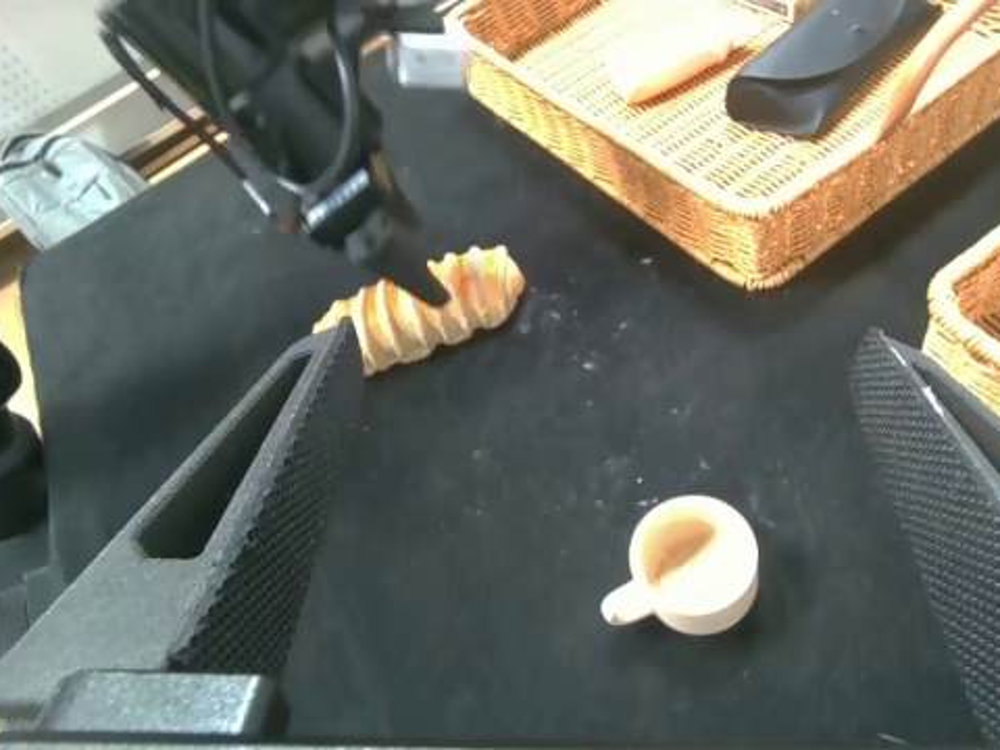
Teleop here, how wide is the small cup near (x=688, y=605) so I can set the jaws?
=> Around 5.5 cm.
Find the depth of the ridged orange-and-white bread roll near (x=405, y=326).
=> Around 44.6 cm.
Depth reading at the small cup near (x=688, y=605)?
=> Around 28.9 cm.
